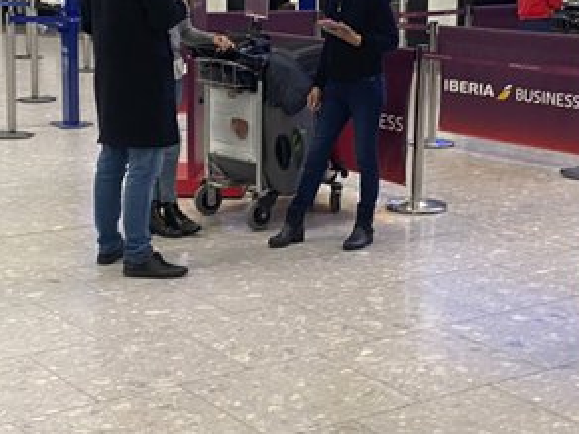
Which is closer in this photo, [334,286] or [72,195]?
[334,286]

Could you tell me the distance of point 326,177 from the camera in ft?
23.3

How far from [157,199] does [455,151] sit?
325 centimetres

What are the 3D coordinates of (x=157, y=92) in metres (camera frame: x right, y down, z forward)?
(-0.58, -0.55, 5.49)

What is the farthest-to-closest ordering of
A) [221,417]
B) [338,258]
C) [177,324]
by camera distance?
[338,258] > [177,324] > [221,417]

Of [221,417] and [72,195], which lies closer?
[221,417]

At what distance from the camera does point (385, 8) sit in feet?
19.7

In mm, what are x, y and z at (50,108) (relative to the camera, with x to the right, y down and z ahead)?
(-2132, -974, 11188)

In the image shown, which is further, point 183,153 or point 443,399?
point 183,153

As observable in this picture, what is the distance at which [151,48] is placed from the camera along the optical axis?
5.47 metres

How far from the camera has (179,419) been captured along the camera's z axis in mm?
3988

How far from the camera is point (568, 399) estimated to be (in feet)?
13.9

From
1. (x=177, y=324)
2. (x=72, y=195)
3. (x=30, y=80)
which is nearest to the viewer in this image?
(x=177, y=324)

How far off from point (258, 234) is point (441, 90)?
3.29 metres

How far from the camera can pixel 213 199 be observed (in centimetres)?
695

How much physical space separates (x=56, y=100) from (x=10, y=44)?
6.16ft

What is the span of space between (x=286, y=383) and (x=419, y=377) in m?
0.47

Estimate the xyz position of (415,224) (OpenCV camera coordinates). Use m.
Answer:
(0.68, 0.04, 6.78)

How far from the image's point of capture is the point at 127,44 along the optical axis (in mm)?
5432

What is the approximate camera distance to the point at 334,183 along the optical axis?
23.2 ft

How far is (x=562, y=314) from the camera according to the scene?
517 centimetres

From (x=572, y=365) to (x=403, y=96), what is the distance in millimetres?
2749

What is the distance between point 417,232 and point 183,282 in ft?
5.05
